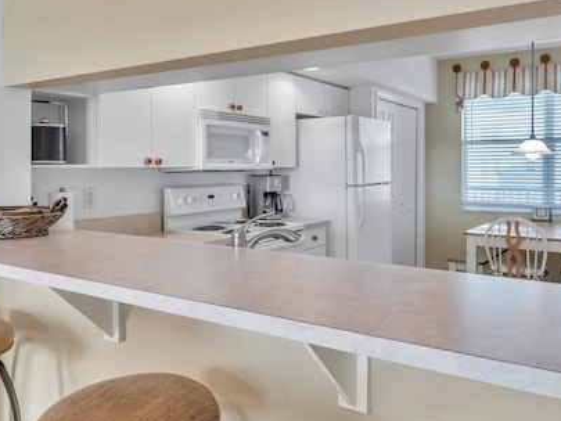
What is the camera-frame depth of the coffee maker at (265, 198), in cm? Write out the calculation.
Opposite edges: (254, 174), (254, 217)
Actual size parallel to the image plane ≈ 33.8 cm
Size in the image = 217 − 174 = 43 px
Focal length ≈ 500 px
Distance = focal length × actual size / size in the image = 500 × 33.8 / 43 = 393.0 cm
